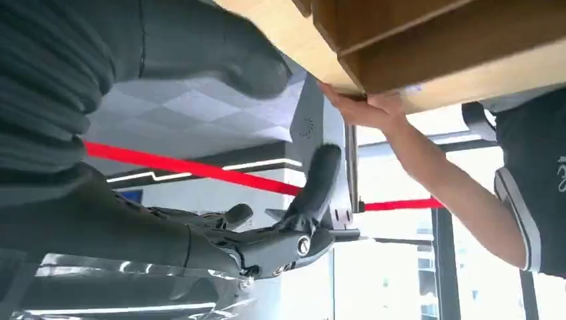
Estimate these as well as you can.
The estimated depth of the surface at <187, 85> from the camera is 2.21 m.
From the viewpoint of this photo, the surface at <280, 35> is 0.33 m away.
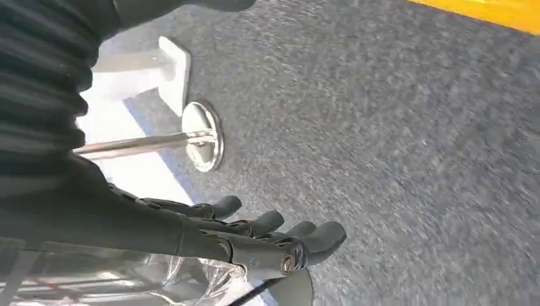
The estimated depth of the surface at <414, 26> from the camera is 0.57 m.
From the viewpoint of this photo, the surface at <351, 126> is 0.72 m away.
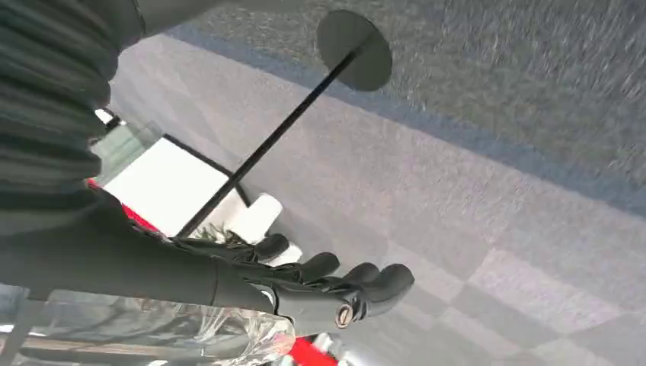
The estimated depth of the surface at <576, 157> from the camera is 0.87 m.
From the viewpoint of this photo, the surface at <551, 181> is 0.98 m away.
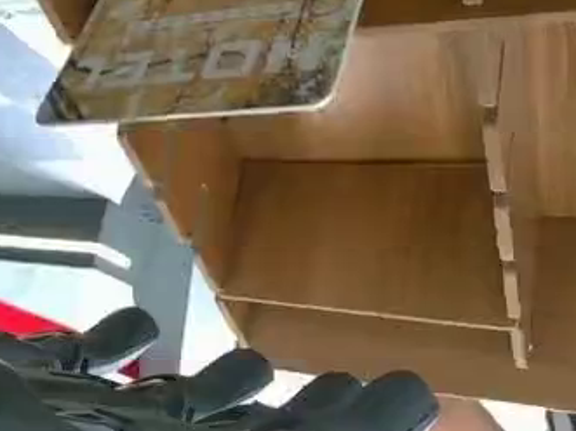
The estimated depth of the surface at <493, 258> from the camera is 0.23 m.
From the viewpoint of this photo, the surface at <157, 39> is 0.13 m away.
